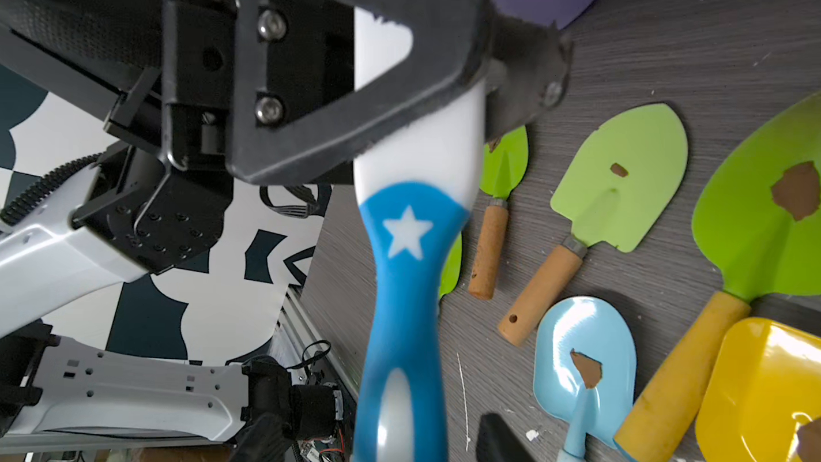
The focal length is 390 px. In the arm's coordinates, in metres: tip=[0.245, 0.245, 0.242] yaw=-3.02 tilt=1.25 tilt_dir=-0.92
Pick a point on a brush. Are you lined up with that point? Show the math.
Brush: at (422, 153)
Spot straight below the gripper: (739, 438)
Offset right in the image ≈ 0.035 m (measured parallel to the ground, though from here the point appears left of the landing spot)
Offset up in the image ≈ 0.052 m
Image right, in the arm's axes = (cos(yaw), sin(yaw)) = (cos(-3.02), sin(-3.02)) = (-0.993, -0.121)
Image up, in the arm's axes = (-sin(yaw), cos(yaw)) = (0.121, -0.993)
Move = offset right · image right + offset up · image up = 0.035 · (-0.993, -0.121) + 0.052 · (0.121, -0.993) = (-0.028, -0.056) m
Goal = tip + move = (0.245, 0.245) + (-0.028, -0.056) = (0.217, 0.189) m
Distance to move = √((-0.028)² + (-0.056)²) = 0.063 m
Lined up (within 0.02 m)? 0.063 ≥ 0.02, so no
